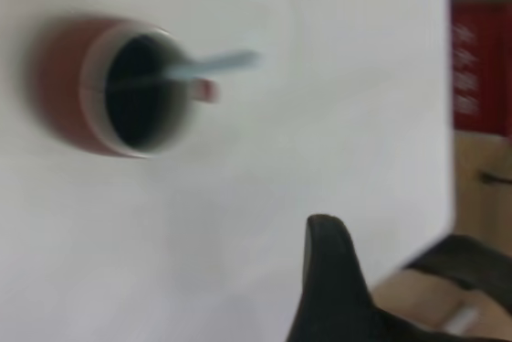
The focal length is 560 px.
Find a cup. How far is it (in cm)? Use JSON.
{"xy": [95, 56], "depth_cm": 32.9}
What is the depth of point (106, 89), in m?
0.37
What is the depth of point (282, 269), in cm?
59.3
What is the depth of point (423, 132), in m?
0.75
